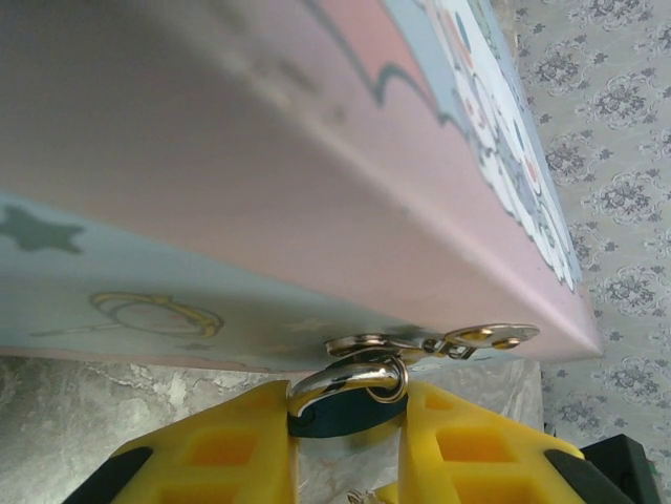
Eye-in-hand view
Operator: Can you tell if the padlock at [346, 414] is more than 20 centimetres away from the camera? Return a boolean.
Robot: False
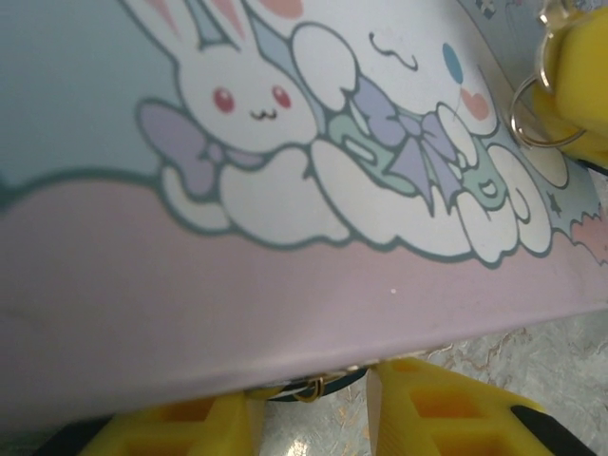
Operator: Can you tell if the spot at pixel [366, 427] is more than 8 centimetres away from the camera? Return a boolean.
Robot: True
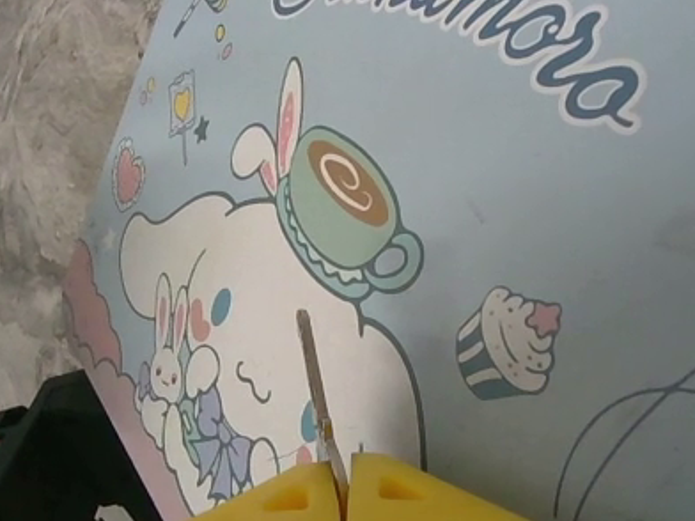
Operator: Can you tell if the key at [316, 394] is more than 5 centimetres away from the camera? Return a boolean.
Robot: True
